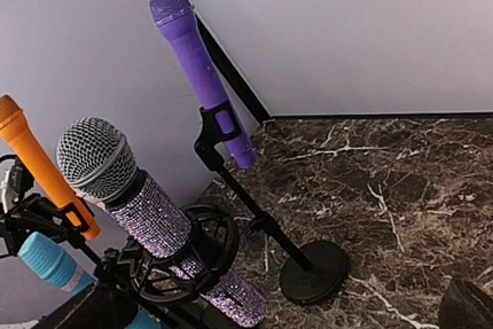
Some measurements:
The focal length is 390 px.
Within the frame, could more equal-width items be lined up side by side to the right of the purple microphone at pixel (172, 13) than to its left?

Yes

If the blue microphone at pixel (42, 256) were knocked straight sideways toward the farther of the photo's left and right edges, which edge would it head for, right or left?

Right

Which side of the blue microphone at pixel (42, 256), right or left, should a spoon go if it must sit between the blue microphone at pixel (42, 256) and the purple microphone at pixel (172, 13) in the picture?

Right

